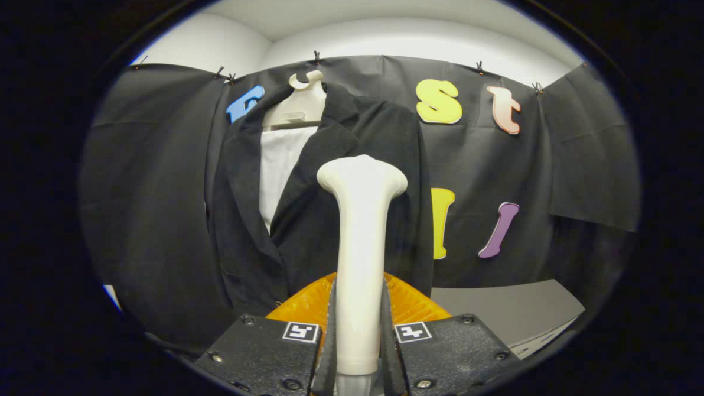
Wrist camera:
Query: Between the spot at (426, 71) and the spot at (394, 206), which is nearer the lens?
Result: The spot at (394, 206)
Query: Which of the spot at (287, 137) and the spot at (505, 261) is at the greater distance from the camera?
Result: The spot at (505, 261)
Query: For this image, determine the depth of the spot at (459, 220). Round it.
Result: Approx. 0.62 meters
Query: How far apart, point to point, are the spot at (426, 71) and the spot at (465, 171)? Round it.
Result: Approx. 0.54 meters
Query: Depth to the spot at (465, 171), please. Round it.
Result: Approx. 0.60 meters
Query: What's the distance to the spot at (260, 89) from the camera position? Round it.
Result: Approx. 0.75 meters
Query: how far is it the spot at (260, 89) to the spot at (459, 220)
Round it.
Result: Approx. 1.17 meters
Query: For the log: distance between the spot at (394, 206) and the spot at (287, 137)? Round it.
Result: Approx. 0.21 meters
